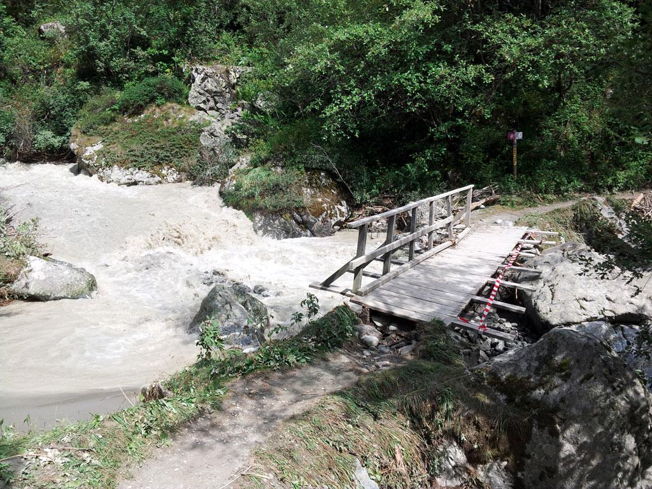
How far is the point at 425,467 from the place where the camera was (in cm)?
352

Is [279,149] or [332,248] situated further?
[279,149]

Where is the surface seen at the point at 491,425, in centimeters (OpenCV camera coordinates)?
(134, 146, 354)

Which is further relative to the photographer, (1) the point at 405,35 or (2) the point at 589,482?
(1) the point at 405,35

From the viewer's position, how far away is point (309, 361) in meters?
4.73

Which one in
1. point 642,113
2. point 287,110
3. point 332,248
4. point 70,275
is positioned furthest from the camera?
point 287,110

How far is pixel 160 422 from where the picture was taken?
3.27 m

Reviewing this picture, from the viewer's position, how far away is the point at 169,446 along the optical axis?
3.10 metres

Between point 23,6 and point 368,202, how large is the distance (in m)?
24.1

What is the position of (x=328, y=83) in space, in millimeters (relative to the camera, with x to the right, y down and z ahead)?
(99, -5598, 15203)

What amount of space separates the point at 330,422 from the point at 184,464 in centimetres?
111

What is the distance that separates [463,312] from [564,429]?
4.06 metres

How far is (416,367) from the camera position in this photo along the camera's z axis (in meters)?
4.39

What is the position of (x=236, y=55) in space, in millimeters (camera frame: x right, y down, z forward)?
(-4187, -8836, 20516)

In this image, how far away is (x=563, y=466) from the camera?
10.6 ft

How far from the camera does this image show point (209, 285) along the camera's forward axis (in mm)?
9367

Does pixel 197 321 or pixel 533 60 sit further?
pixel 533 60

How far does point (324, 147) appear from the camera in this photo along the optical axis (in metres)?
15.1

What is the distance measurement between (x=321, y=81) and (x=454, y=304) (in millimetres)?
11034

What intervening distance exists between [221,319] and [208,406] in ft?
11.2

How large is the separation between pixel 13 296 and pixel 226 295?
4397 mm

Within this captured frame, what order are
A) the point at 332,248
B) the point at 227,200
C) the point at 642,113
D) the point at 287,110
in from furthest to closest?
the point at 287,110
the point at 227,200
the point at 332,248
the point at 642,113

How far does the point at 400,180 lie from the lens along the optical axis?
14.7 metres
